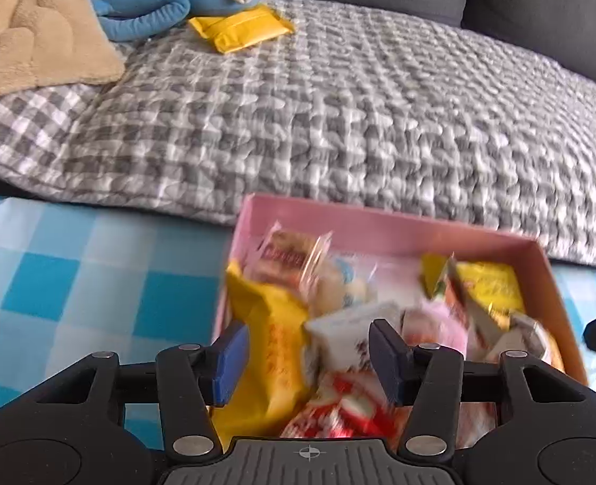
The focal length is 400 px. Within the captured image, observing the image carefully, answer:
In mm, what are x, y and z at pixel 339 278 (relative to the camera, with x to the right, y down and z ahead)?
(27, 24, 262)

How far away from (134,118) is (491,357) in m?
0.34

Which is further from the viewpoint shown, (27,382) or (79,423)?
(27,382)

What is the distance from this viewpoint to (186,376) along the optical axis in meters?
0.08

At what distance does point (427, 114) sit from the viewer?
35.7 centimetres

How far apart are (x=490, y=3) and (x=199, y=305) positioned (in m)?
0.80

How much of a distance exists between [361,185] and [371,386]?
177mm

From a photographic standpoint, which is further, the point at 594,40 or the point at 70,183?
the point at 594,40

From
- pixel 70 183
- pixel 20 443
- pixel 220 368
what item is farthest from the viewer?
pixel 70 183

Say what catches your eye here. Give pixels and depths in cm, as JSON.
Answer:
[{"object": "yellow bag", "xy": [272, 345], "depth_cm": 19.8}, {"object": "stray yellow snack pack", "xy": [241, 27], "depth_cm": 42.8}, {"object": "pink box", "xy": [363, 219], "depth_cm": 29.4}, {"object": "blue check cloth", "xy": [43, 291], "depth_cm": 24.9}, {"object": "pale brown-label packet", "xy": [287, 259], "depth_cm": 26.5}]

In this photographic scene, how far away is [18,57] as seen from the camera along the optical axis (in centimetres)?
30.3

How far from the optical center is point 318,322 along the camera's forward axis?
228 millimetres

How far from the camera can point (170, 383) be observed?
8.1 centimetres

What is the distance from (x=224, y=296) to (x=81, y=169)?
0.634ft

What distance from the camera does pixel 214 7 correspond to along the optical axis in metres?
0.47

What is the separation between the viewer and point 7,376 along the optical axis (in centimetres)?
20.3

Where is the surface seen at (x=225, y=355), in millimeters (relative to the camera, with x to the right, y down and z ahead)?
(-20, 31, 103)

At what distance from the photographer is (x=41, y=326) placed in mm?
233
